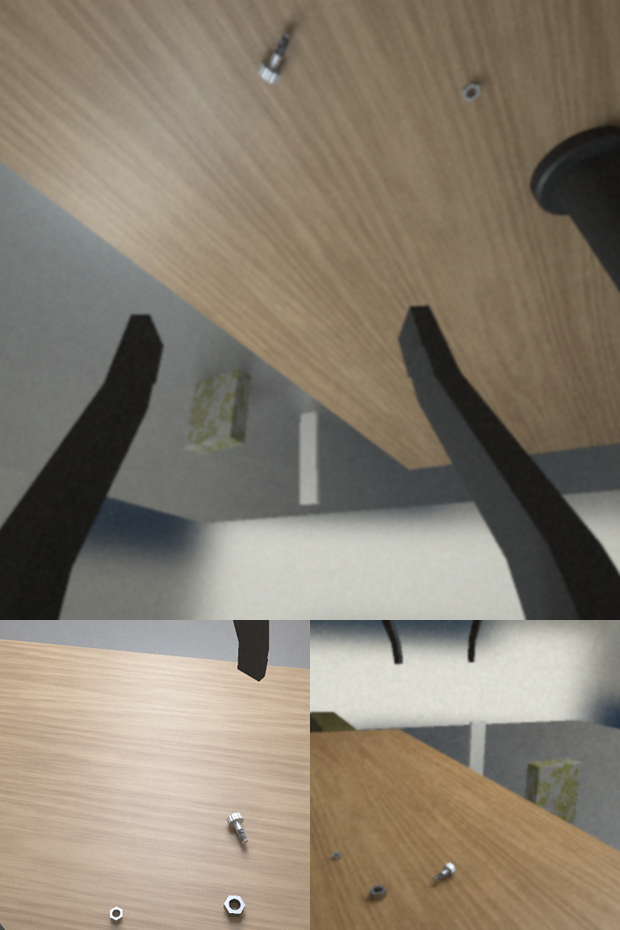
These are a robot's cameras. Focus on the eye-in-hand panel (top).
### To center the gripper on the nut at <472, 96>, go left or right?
right

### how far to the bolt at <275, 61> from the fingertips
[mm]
~281 millimetres

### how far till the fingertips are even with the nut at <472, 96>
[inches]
~11 inches

